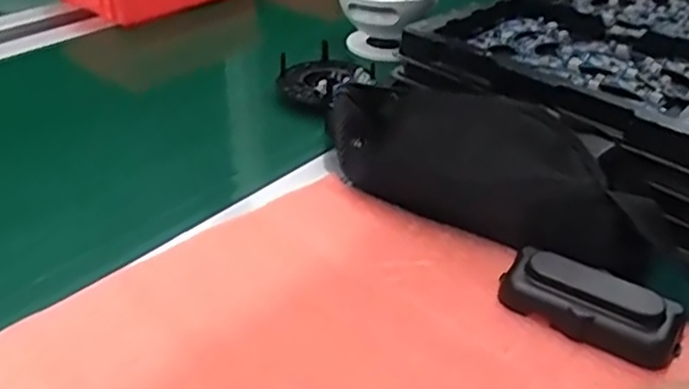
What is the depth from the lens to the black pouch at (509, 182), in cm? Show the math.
Edge pixels: (332, 138), (648, 245)
Actual size across the view ≈ 25.2 cm
Size in the image = √((648 − 332)² + (245 − 138)²) = 334 px
Focal length ≈ 680 px
Distance = focal length × actual size / size in the image = 680 × 25.2 / 334 = 51.3 cm
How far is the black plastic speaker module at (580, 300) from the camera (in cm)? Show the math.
Edge pixels: (500, 276), (681, 348)
Actual size across the view ≈ 12.2 cm
Size in the image = √((681 − 500)² + (348 − 276)²) = 195 px
Distance = focal length × actual size / size in the image = 680 × 12.2 / 195 = 42.5 cm
